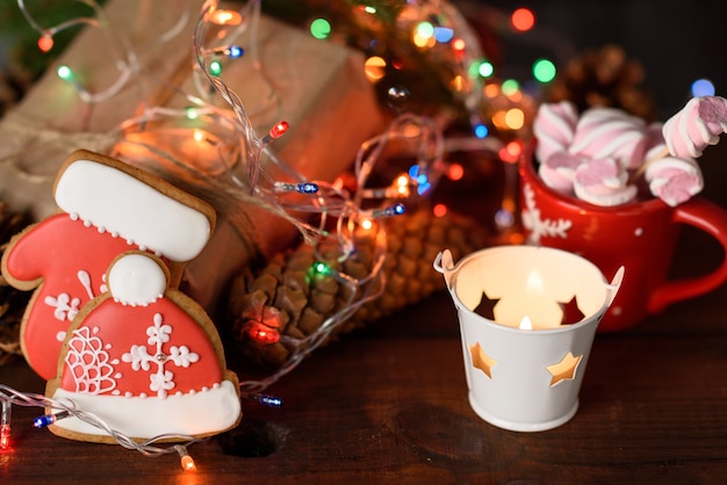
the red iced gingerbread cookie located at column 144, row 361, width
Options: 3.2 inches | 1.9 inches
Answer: 3.2 inches
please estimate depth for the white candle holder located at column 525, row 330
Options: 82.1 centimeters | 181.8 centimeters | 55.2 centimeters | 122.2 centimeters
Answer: 55.2 centimeters
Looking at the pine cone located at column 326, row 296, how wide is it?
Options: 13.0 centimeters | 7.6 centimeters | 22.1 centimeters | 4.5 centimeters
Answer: 4.5 centimeters
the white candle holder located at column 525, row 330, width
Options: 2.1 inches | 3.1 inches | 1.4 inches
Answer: 3.1 inches
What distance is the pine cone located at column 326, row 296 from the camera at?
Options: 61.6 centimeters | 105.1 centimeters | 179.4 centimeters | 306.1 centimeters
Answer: 61.6 centimeters
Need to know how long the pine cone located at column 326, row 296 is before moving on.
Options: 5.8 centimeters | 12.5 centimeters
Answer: 12.5 centimeters
